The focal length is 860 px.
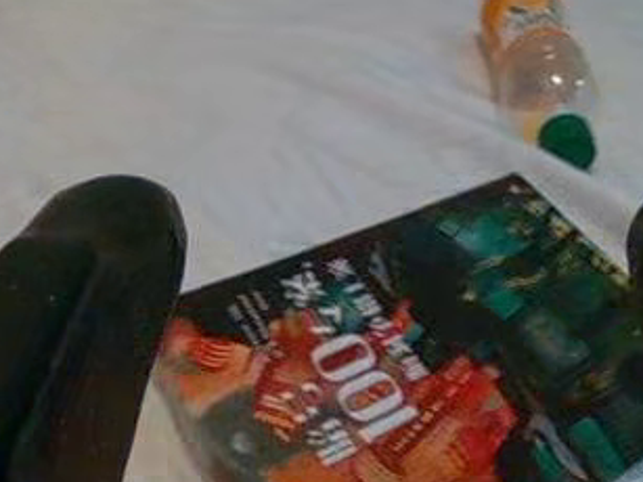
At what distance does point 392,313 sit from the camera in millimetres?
370

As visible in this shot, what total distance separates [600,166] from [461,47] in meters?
0.155

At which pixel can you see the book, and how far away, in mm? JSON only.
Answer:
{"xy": [432, 392], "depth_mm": 344}

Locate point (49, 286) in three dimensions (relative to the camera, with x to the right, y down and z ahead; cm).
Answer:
(-2.3, 0.4, 7.3)

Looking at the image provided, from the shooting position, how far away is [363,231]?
403 mm

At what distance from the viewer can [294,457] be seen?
32.0 cm

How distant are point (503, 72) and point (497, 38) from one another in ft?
0.099

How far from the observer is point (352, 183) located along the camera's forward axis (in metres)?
0.459

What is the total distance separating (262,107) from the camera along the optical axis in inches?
20.26

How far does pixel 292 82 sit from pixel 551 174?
0.568 feet

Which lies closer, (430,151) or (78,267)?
(78,267)

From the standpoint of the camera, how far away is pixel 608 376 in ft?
1.171

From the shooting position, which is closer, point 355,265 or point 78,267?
point 78,267

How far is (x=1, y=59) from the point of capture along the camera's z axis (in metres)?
0.542

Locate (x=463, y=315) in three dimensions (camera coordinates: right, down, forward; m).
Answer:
(0.062, 0.031, 0.374)

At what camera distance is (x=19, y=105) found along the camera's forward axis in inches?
19.73

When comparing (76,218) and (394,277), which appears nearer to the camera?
(76,218)

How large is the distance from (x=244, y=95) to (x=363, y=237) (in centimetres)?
16.7
